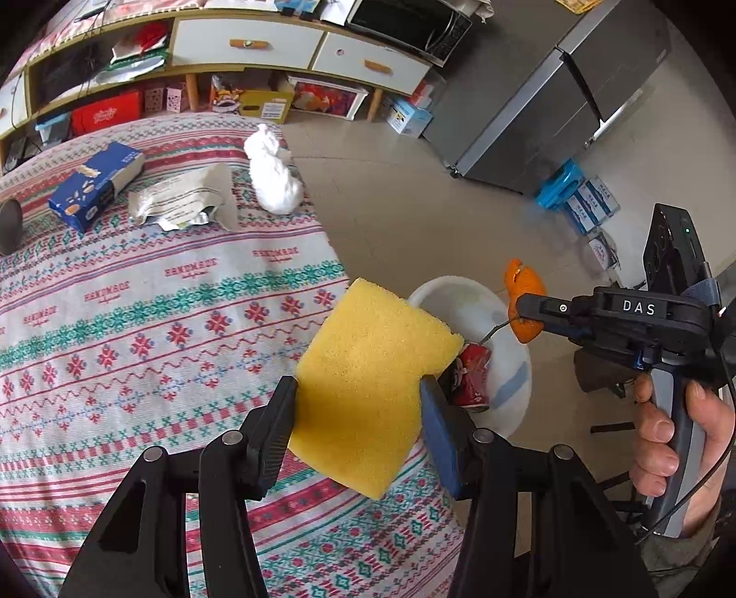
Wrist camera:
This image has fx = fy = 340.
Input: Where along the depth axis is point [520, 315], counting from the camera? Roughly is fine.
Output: 18 cm
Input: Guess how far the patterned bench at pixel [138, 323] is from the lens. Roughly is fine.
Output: 14 cm
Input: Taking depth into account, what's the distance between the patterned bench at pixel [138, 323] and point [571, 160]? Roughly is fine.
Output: 241 cm
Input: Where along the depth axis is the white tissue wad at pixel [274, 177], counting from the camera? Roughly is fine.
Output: 22 cm
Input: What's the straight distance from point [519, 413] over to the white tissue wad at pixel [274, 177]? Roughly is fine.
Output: 35 cm
